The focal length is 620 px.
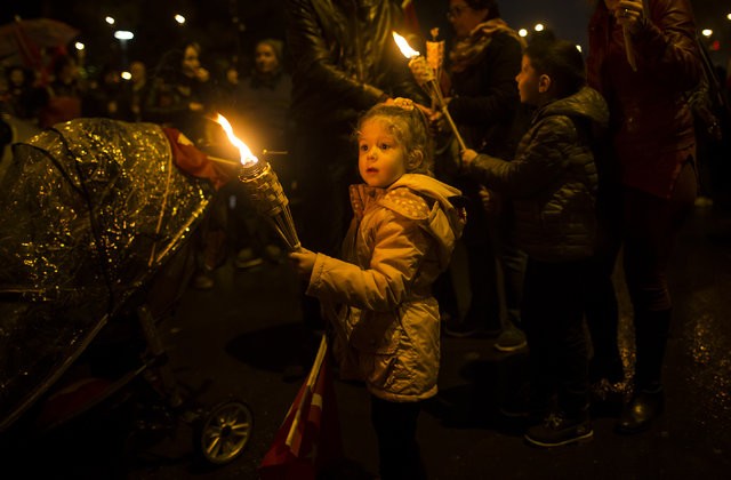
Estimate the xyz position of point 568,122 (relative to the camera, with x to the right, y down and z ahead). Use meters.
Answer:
(0.95, -0.55, 2.91)

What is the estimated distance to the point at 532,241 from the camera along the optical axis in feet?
10.2

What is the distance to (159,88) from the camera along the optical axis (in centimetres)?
679

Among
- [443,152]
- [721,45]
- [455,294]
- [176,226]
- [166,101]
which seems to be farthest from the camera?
[721,45]

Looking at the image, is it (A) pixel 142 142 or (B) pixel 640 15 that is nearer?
(B) pixel 640 15

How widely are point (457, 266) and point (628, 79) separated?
12.6 ft

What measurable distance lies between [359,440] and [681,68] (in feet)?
8.03

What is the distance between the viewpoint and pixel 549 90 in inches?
119

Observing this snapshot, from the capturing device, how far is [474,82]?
417cm

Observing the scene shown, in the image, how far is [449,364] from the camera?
4.25 metres

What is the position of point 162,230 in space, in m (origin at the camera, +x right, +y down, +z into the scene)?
(-1.01, -0.05, 3.09)

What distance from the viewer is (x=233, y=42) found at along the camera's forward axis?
35.4 ft

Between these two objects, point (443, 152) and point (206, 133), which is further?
point (206, 133)

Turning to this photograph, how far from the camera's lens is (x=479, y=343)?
180 inches

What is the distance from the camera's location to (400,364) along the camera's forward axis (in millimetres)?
2404

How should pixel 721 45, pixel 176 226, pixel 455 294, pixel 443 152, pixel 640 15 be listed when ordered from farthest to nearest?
pixel 721 45, pixel 455 294, pixel 443 152, pixel 176 226, pixel 640 15

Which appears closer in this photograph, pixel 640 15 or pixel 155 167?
pixel 640 15

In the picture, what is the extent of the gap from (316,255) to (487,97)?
89.7 inches

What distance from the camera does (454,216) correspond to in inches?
96.4

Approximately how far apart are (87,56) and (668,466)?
15.6 m

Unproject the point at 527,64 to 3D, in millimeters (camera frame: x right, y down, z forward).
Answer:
(804, -872, 3072)

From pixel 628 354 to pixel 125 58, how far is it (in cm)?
1307

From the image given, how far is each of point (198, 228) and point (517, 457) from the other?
2055mm
